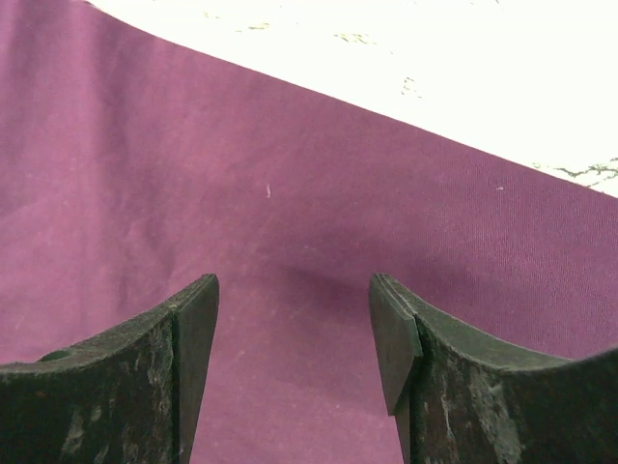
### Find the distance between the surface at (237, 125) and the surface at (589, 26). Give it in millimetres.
about 143 millimeters

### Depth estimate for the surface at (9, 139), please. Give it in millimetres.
about 184 millimeters

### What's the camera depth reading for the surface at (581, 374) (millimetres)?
about 40 millimeters

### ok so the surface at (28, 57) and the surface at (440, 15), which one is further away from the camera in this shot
the surface at (28, 57)

